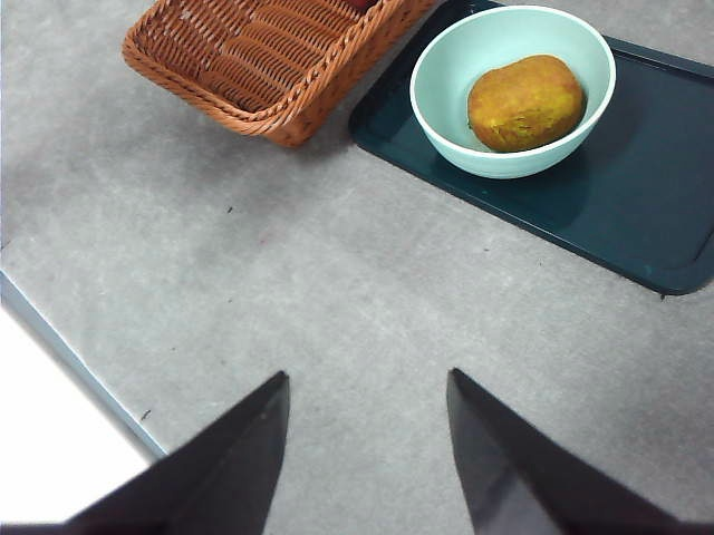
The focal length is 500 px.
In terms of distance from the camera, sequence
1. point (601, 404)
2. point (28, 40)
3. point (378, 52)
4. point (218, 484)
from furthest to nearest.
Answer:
point (28, 40), point (378, 52), point (601, 404), point (218, 484)

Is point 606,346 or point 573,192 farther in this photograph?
point 573,192

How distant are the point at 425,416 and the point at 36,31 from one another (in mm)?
595

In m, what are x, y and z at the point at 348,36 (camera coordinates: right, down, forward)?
(-0.012, -0.160, 0.352)

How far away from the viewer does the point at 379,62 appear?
41.8 cm

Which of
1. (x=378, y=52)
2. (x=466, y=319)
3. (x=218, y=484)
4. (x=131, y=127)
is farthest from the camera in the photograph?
(x=131, y=127)

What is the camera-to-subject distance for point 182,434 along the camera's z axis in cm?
32.1

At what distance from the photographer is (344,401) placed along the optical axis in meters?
0.306

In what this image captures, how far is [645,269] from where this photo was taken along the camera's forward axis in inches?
11.51

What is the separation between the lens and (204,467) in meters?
0.080

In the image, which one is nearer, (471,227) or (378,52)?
(471,227)

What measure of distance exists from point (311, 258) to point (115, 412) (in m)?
0.168

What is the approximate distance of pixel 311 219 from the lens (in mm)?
368

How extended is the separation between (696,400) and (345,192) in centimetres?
25.0

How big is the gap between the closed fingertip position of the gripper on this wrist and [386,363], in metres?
0.189

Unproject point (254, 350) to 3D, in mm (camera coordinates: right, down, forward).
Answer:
(-74, 56, 334)

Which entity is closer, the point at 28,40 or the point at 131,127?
the point at 131,127

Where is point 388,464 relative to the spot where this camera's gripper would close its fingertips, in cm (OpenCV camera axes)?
(1.2, 8.3, 16.2)

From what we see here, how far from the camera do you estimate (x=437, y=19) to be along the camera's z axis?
41.7 centimetres

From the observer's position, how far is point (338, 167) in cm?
38.2

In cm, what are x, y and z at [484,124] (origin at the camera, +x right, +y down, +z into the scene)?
(7.6, -9.0, 32.1)

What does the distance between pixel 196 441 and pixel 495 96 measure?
0.291m

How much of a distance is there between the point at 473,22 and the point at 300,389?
0.869ft

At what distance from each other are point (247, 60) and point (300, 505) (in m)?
0.359

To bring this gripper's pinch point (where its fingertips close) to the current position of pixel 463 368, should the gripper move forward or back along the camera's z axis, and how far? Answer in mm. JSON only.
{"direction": "forward", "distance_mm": 175}

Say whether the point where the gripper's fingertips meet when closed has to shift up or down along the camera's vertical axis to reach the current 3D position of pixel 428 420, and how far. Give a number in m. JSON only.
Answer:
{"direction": "down", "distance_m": 0.060}

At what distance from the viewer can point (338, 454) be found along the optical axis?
0.294 meters
